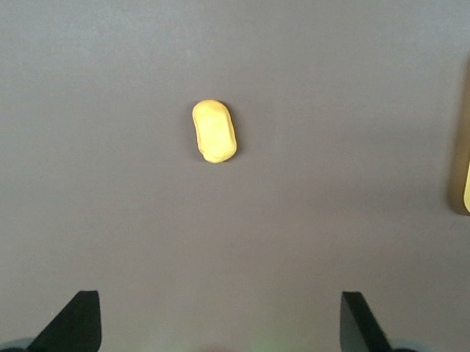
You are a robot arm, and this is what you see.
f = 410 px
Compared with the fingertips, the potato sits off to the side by 36 millimeters left.
